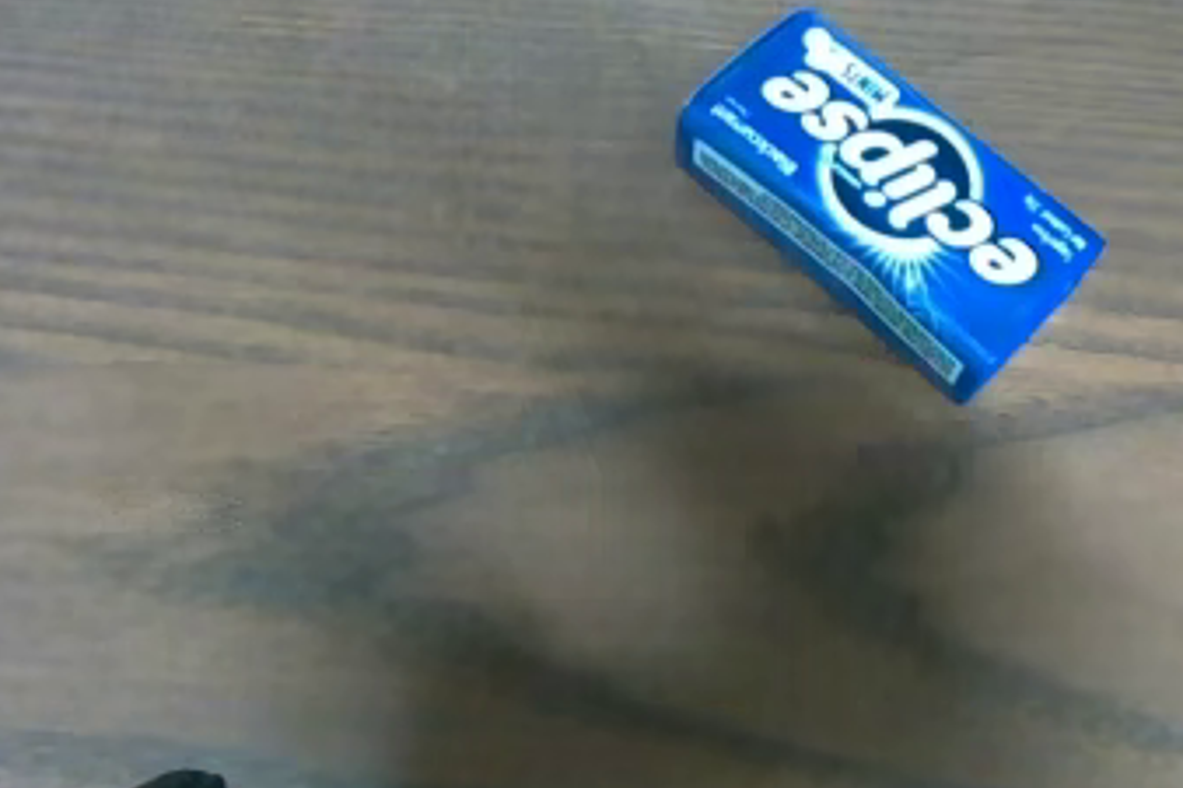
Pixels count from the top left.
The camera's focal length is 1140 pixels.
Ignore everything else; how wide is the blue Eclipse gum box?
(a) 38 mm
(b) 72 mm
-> a
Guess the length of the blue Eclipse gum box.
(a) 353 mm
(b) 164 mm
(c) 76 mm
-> c
